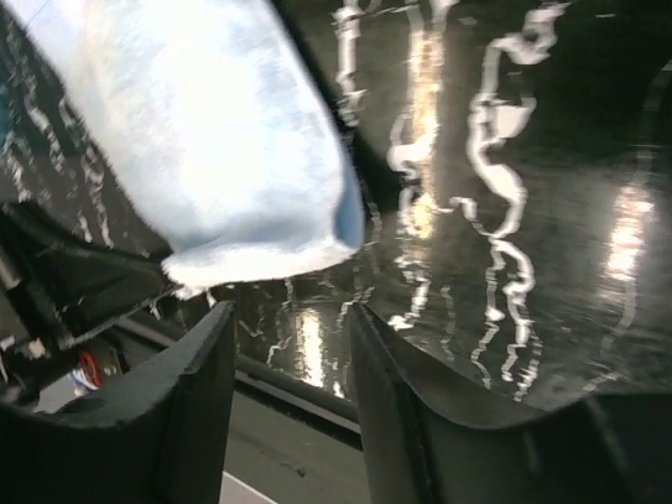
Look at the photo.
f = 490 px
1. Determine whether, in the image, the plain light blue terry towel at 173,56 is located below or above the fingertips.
above
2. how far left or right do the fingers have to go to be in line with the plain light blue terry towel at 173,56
3 in left
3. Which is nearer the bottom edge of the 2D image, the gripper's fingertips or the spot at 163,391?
the spot at 163,391
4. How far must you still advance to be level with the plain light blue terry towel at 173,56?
7 in
